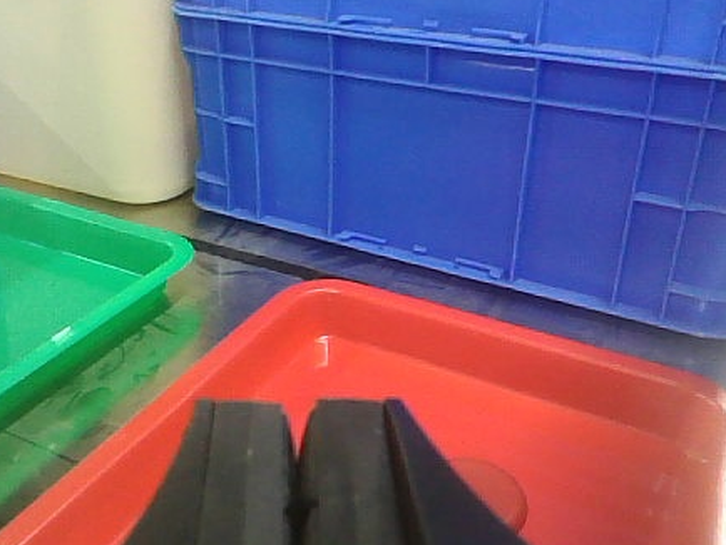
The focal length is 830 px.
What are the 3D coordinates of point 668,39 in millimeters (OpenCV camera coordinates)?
(164, -126, 457)

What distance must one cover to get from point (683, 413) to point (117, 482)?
0.902ft

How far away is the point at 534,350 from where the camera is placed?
455 millimetres

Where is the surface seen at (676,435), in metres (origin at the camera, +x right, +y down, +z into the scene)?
(0.155, 0.081, 0.429)

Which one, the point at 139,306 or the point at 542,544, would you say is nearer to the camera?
the point at 542,544

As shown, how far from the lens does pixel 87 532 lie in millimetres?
359

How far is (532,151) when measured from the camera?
51.7cm

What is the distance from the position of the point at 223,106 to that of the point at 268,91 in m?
0.045

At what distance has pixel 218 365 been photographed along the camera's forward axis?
439mm

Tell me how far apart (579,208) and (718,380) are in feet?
0.408

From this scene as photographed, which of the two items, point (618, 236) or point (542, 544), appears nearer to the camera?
point (542, 544)

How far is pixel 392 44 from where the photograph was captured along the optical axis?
0.526 meters

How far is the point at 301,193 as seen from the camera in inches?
24.21

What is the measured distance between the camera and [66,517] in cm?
34.8

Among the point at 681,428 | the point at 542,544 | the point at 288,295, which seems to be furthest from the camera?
the point at 288,295

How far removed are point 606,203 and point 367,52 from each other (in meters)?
0.178

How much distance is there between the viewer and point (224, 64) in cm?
59.4

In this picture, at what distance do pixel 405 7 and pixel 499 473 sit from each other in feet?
0.944

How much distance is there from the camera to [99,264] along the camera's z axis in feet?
1.926

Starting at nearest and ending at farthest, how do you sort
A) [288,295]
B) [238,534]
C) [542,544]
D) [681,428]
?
[238,534]
[542,544]
[681,428]
[288,295]

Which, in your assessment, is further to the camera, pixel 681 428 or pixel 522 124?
pixel 522 124

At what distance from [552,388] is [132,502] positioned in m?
0.225

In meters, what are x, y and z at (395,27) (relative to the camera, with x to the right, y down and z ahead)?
(0.021, -0.156, 0.524)
